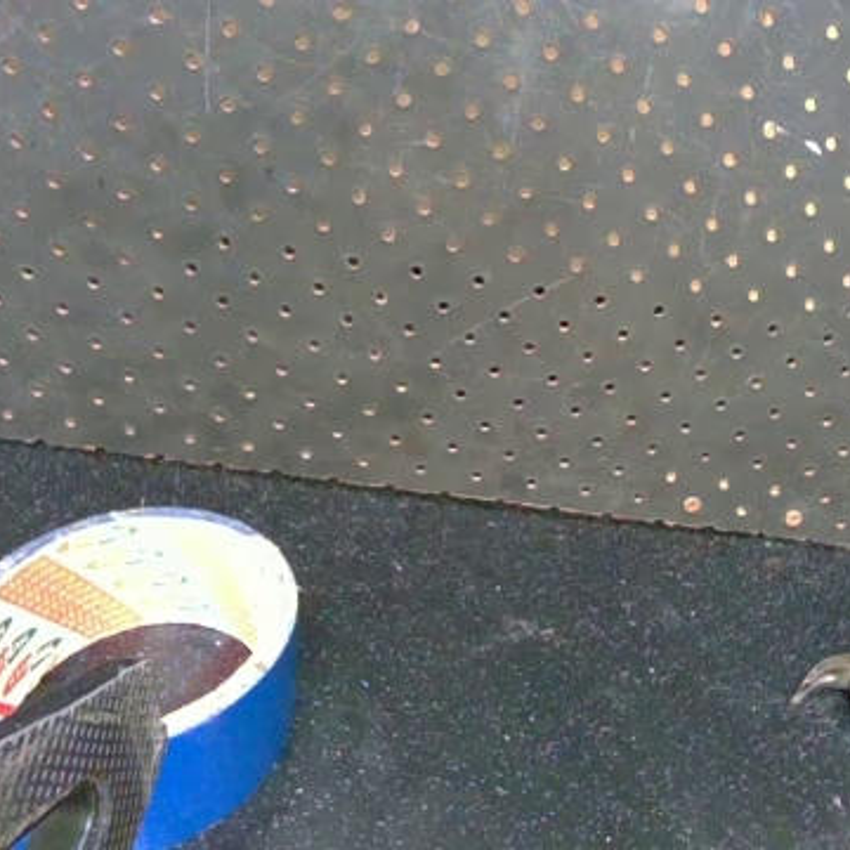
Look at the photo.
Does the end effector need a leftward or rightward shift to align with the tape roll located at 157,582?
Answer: I'm going with left.
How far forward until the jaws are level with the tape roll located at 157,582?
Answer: Approximately 125 mm.
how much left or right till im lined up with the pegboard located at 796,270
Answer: Approximately 113 mm to the right.
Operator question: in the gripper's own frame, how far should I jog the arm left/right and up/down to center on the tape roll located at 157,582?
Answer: Go 122 mm to the left and 90 mm down.
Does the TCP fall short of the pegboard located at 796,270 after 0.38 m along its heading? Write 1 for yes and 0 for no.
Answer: 0
